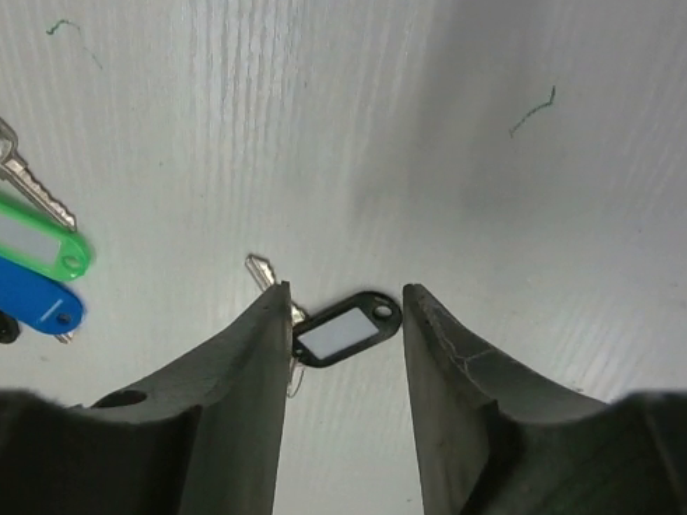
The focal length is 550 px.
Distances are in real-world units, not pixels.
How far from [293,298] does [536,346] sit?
0.290ft

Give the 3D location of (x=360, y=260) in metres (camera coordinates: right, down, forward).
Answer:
(0.006, 0.001, 0.184)

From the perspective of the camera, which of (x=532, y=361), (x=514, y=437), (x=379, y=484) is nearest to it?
(x=514, y=437)

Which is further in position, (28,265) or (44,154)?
(28,265)

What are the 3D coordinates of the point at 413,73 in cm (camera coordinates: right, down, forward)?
(1.9, -4.9, 14.3)

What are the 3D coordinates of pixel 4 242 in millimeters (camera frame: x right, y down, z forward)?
(-124, -5, 201)

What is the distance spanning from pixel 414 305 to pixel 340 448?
14.5cm

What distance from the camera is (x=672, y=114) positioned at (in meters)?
0.137

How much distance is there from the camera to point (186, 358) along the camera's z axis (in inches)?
3.73

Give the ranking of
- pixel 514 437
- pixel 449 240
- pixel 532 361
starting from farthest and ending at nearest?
pixel 532 361 > pixel 449 240 > pixel 514 437

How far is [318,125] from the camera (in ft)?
0.516

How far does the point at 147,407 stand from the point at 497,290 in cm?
13.6

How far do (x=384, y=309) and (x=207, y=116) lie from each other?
0.088 m

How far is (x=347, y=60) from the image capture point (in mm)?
144

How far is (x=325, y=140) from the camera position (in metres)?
0.160

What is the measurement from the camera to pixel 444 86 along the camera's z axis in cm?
14.4

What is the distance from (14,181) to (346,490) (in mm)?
199

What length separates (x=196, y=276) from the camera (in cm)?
20.3

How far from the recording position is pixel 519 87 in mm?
140

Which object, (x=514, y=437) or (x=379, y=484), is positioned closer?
(x=514, y=437)

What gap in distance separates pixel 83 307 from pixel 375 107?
15.0 cm

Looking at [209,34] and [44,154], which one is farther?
[44,154]

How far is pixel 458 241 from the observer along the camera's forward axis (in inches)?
6.79
